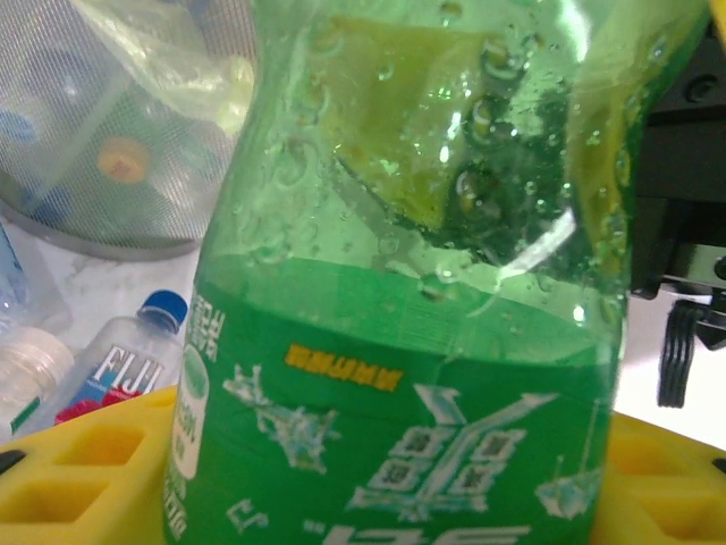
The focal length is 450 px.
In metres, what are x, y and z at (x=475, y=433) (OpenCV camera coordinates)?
(0.012, 0.017, 0.046)

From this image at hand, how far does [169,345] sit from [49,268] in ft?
0.427

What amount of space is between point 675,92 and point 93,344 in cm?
29.9

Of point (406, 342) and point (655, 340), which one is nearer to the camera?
point (406, 342)

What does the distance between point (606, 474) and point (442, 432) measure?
32mm

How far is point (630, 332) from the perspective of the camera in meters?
0.530

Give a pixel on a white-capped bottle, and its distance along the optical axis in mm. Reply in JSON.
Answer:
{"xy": [28, 369], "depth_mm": 238}

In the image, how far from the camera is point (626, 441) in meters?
0.069

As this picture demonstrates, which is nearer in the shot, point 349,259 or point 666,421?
point 349,259

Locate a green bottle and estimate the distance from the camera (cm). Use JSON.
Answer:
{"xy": [420, 284], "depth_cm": 5.0}

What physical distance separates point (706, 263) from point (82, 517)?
13.1 cm

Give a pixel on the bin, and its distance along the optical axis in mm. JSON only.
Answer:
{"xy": [68, 194], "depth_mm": 315}

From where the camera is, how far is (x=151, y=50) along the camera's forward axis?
23.5 cm

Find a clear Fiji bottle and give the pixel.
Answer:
(114, 380)

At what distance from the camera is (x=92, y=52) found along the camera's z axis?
241 millimetres

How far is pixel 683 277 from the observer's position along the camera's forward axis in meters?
0.108

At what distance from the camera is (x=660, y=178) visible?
108mm

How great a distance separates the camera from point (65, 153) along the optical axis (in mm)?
292

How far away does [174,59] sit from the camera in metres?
0.241

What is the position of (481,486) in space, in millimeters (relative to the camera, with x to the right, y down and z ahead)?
(13, 23, 47)

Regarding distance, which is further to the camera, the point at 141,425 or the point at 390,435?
the point at 141,425

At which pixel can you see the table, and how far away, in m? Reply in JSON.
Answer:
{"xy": [102, 273], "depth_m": 0.352}
